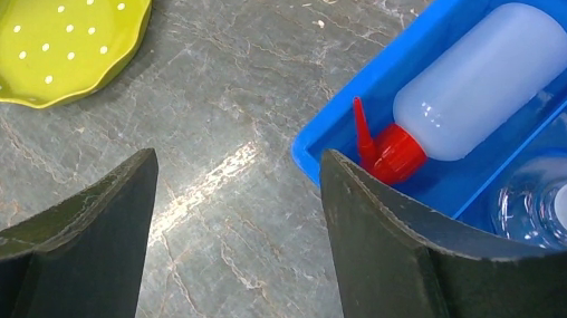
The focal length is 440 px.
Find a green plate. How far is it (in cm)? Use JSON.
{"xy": [60, 25], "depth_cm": 43.4}
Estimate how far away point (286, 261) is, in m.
0.31
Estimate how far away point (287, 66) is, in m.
0.37
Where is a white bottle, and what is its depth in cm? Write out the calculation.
Location: (515, 53)
Opposite edges: (434, 62), (494, 131)
Size in pixels = sqrt((494 - 434)^2 + (131 - 62)^2) = 91 px
Physical size: about 5.6 cm
Depth = focal length * physical size / size in pixels = 440 * 5.6 / 91 = 27.1 cm
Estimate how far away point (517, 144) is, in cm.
29.8
